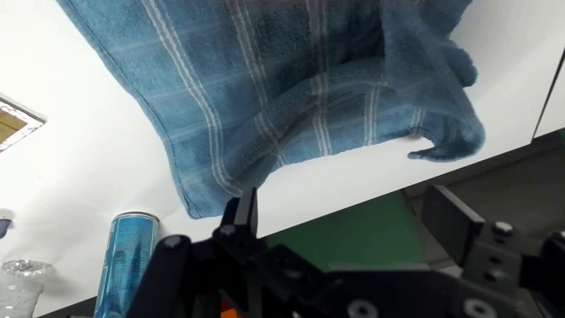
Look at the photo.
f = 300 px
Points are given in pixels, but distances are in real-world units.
The distance from the spot at pixel (189, 136) to the spot at pixel (219, 82) is 6.7 centimeters.
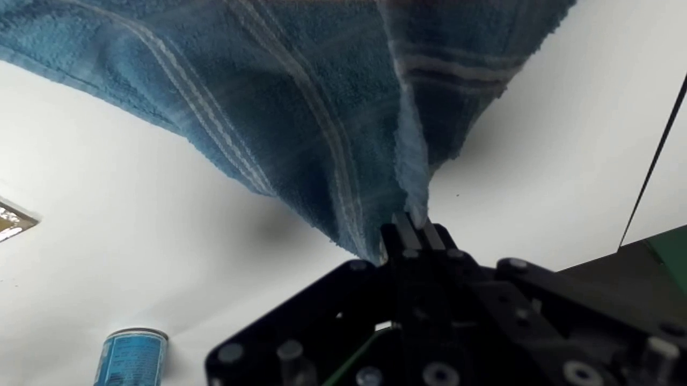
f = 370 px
The distance from the spot at pixel (536, 60) to the spot at pixel (40, 366) is 59.7 centimeters.
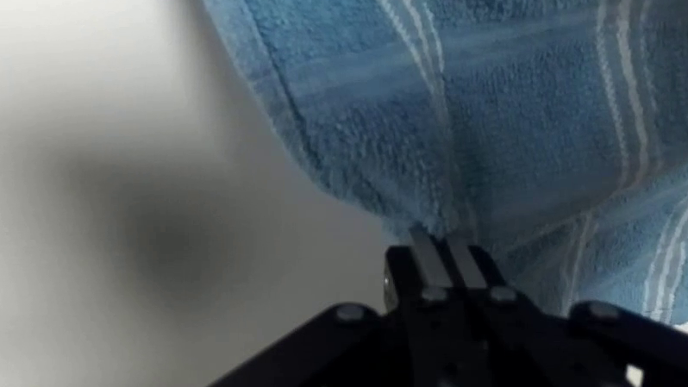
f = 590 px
The distance from the spot at pixel (188, 8) to the spot at pixel (220, 361) is 16.6 centimeters.
